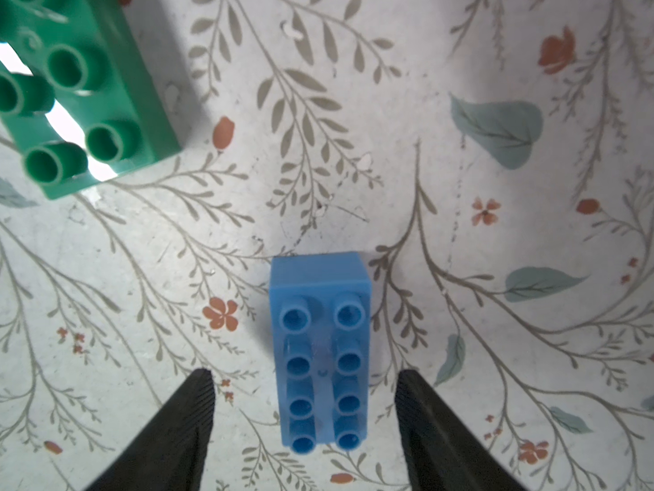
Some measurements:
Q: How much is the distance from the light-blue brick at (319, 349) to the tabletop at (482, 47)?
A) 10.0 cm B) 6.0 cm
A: A
